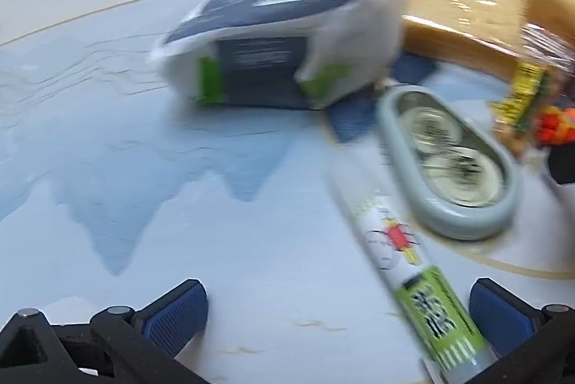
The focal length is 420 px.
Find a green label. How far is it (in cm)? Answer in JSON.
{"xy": [453, 339], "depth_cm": 13.4}
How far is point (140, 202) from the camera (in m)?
0.18
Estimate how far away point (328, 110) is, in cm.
21.1
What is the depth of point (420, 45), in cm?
22.9
